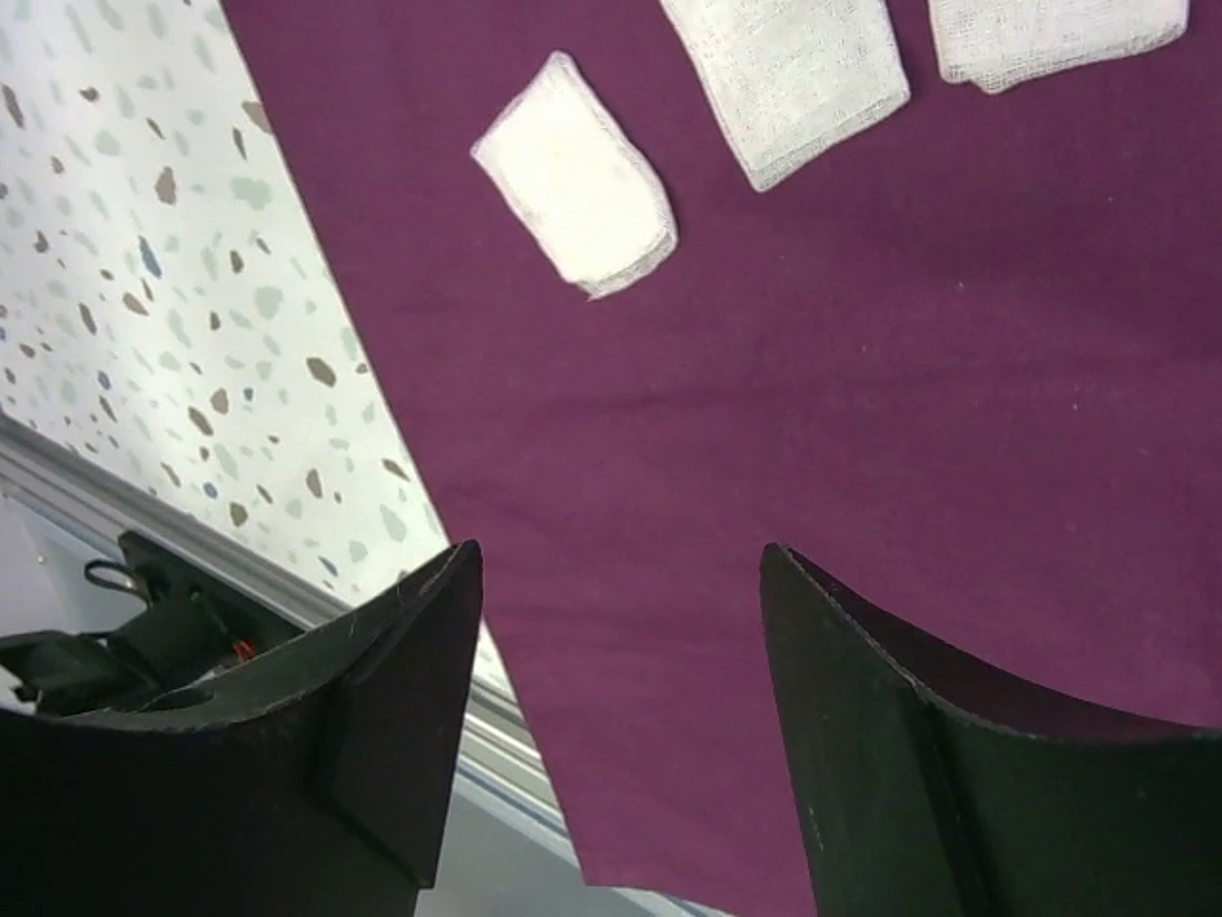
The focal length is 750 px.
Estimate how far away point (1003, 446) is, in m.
0.22
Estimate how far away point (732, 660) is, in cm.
31.6
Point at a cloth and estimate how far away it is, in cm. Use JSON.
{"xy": [583, 190], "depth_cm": 24.4}
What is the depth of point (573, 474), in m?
0.31
